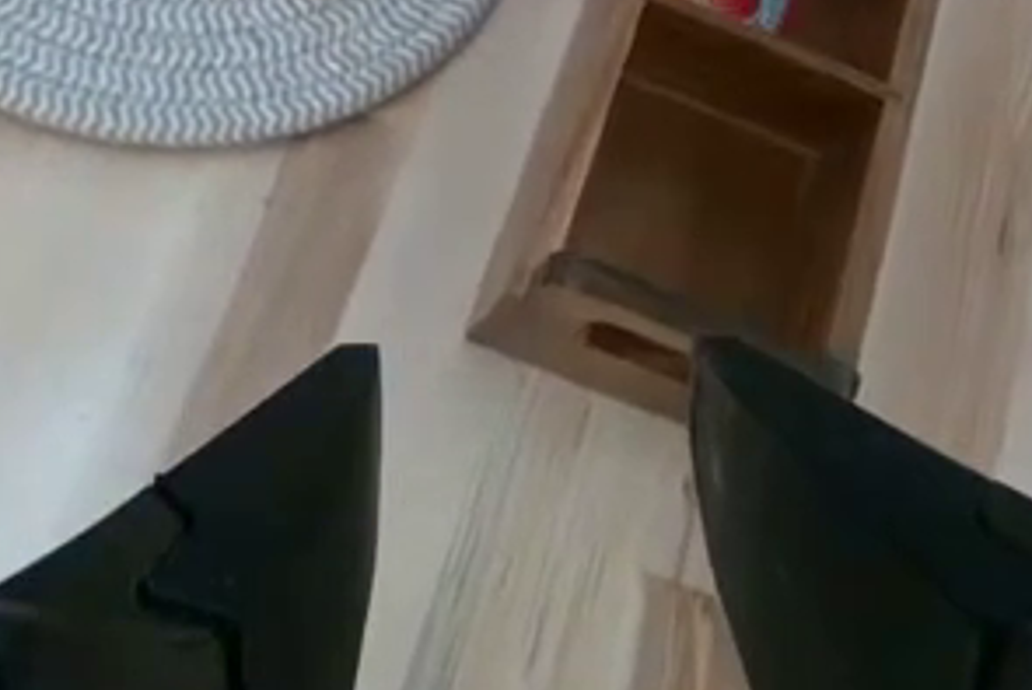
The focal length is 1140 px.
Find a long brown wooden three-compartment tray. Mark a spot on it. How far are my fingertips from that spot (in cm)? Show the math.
Where the fingertips would meet: pixel (546, 399), depth ≈ 11.0 cm
Long brown wooden three-compartment tray: pixel (701, 208), depth ≈ 30.2 cm
Forward = object depth - fingertip depth = 30.2 - 11.0 = 19.2 cm
Right of the fingertips ≈ 5.9 cm
Down from the fingertips ≈ -1.7 cm
Distance = sqrt(forward^2 + right^2 + down^2) = sqrt(19.2^2 + 5.9^2 + (-1.7)^2) = 20.2 cm
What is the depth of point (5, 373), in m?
0.265
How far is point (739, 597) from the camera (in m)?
0.092
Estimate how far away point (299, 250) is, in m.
0.286
